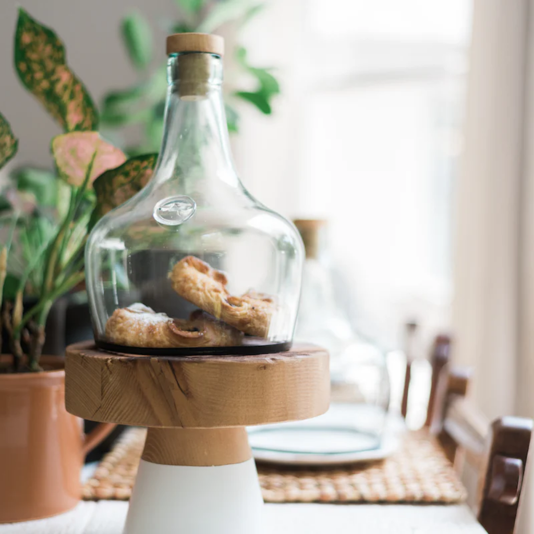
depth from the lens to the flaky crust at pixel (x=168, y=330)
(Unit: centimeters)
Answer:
89.4 centimeters
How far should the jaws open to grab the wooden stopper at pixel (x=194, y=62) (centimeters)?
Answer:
5.0 centimeters
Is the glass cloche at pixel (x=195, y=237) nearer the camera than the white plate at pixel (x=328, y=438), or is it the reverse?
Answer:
the glass cloche
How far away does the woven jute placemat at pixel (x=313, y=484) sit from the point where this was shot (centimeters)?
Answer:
114.2 centimeters
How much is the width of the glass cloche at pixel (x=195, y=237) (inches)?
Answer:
7.6 inches
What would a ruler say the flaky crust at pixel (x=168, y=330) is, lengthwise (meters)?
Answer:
0.119 meters
